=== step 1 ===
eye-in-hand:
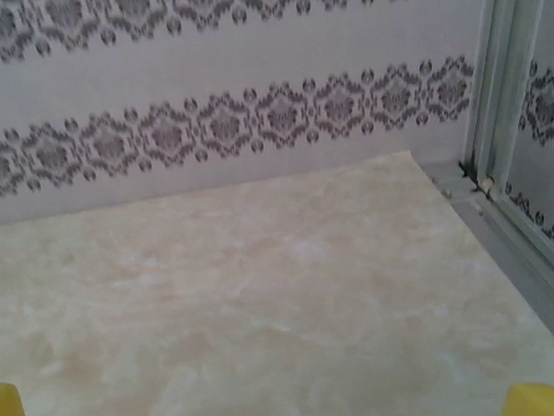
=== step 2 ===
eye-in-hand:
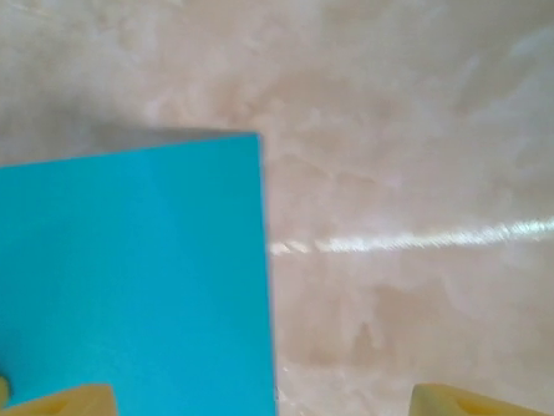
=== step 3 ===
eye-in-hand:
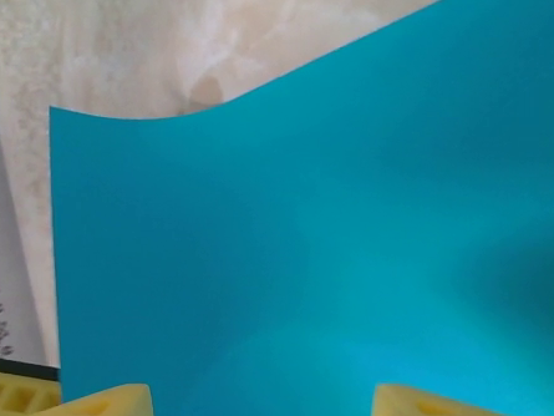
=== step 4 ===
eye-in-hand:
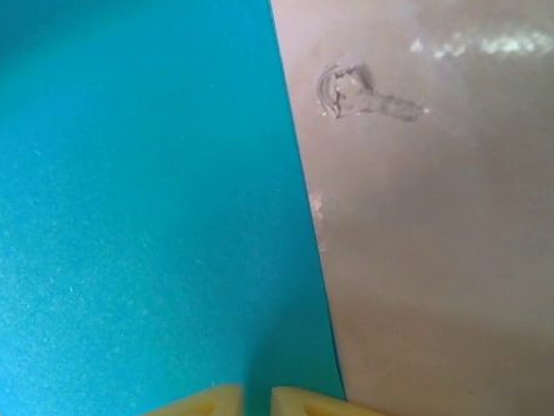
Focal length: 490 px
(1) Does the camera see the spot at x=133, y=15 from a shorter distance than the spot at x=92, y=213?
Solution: yes
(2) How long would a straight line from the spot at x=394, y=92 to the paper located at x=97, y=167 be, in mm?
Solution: It comes to 59 mm.
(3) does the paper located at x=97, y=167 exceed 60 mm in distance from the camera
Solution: yes
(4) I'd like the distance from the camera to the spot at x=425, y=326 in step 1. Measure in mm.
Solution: The depth is 360 mm.
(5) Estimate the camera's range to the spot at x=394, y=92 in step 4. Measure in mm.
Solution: It's about 61 mm away.
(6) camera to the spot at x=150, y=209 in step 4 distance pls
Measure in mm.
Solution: I'd estimate 89 mm.
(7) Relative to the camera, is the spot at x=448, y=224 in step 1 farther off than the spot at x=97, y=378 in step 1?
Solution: yes
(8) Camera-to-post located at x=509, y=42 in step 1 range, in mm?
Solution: 455 mm.
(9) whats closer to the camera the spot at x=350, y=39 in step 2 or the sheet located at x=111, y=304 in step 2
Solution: The spot at x=350, y=39 in step 2 is closer.
